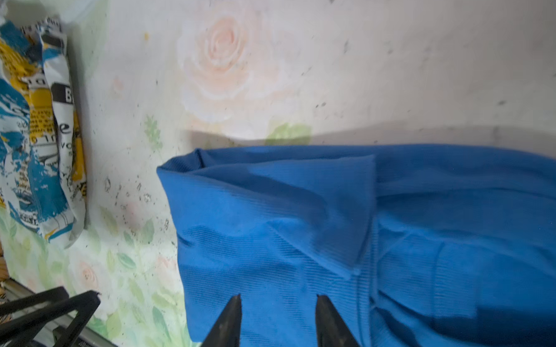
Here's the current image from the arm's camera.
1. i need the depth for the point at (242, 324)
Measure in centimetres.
Around 18.2 cm
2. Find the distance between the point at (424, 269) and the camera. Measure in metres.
Around 0.138 m
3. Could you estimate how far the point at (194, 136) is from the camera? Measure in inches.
Around 8.0 in
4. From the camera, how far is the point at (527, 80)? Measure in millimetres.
Around 113 mm
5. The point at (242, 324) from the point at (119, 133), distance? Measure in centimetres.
Around 23.5 cm
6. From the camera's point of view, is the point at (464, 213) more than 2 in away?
Yes
